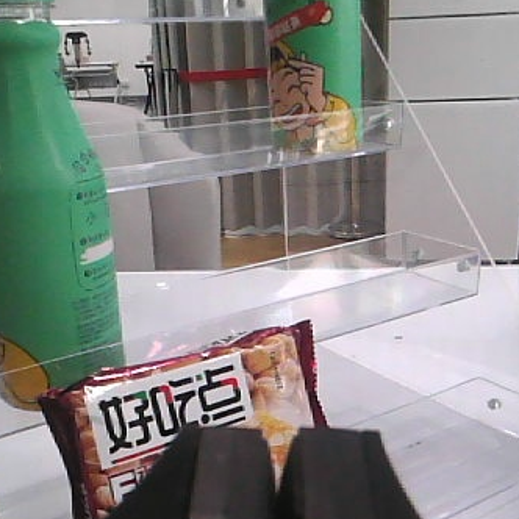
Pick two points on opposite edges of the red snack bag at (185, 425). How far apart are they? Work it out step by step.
True size ~ 13.2 cm
Endpoints: (62, 460), (315, 389)
Size in pixels = sqrt((315 - 62)**2 + (460 - 389)**2) = 263 px
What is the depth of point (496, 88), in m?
3.085
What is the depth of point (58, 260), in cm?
35.6
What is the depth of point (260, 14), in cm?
56.2
